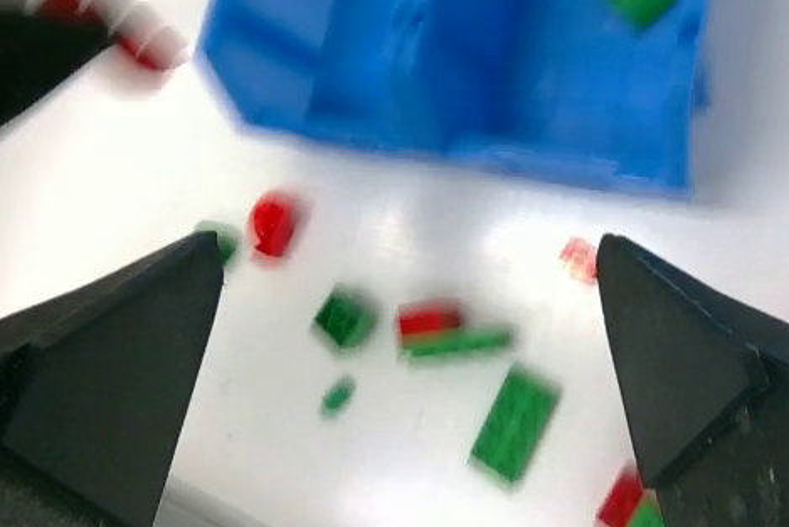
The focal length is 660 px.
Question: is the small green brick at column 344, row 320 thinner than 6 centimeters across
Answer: Yes

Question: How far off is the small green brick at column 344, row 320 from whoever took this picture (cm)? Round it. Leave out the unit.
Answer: 45

